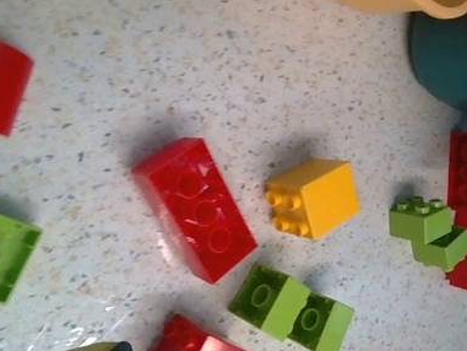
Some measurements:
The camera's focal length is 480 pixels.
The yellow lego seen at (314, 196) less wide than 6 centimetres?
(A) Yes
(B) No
A
